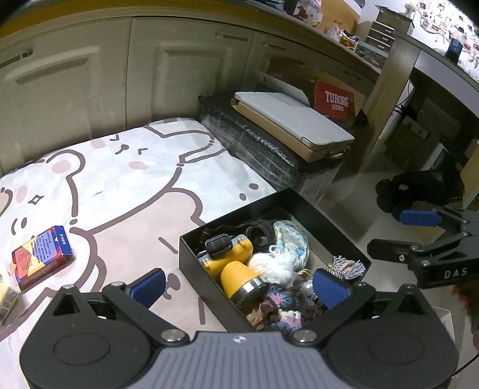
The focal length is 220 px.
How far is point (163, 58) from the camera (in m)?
0.39
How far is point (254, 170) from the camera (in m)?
0.47
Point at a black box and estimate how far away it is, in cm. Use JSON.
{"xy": [328, 242], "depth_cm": 32.6}
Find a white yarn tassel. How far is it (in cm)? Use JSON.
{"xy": [275, 265], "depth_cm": 25.5}
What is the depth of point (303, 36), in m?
0.53
